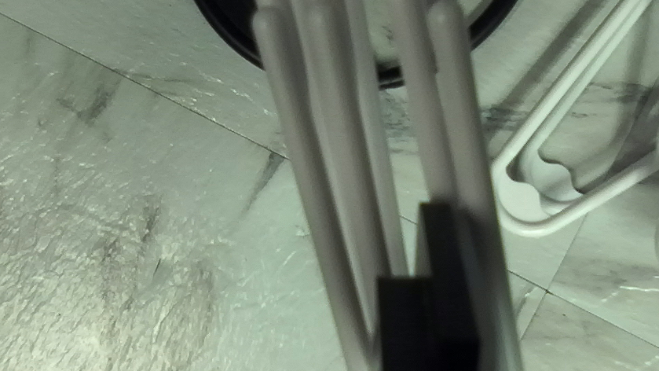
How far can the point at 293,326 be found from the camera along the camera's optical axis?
1.223 feet

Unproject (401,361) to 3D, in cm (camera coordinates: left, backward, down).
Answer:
(-1.0, -11.7, 2.4)

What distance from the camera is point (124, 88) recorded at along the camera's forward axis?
39.2 centimetres

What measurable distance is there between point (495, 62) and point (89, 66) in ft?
0.589

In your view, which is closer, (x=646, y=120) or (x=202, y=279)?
(x=646, y=120)

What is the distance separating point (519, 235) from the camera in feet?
1.179

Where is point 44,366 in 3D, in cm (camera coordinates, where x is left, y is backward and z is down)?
(12.9, -38.9, 8.2)

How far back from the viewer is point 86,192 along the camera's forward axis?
1.285ft

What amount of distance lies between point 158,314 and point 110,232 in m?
0.043

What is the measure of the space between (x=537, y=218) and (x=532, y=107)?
5.1cm

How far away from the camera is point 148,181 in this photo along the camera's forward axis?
1.272 feet

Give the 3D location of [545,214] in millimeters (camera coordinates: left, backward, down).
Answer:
(-87, -346, 12)

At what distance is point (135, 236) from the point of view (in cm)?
38.7

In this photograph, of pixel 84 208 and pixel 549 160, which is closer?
pixel 549 160

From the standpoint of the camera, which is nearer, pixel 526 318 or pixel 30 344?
pixel 526 318

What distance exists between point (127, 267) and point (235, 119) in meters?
0.082

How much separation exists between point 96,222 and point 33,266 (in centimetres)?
3.6

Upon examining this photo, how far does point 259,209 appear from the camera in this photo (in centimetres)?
37.9

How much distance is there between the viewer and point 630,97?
35.6cm

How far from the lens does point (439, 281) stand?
0.407 ft
